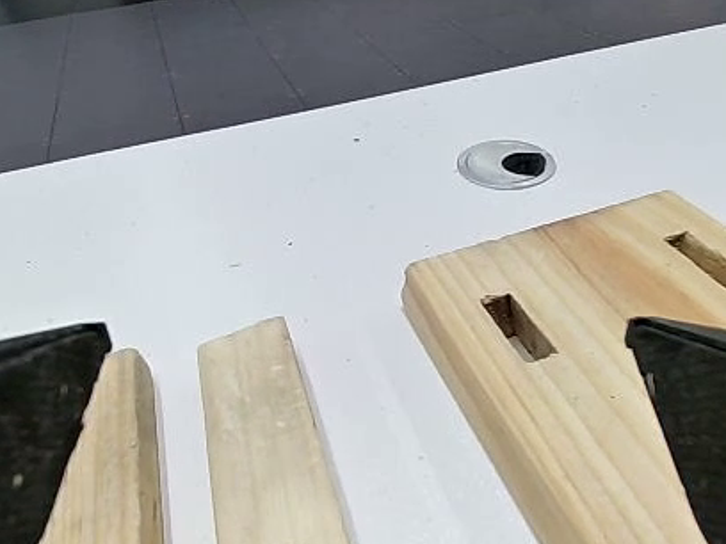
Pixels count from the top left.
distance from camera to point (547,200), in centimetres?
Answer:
33.4 centimetres
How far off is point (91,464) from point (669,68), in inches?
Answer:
20.8 inches
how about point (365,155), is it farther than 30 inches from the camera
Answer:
No
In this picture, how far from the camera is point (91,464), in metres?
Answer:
0.192 metres
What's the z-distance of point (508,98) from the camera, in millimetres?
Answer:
459 millimetres
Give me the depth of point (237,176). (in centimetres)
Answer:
39.3 centimetres
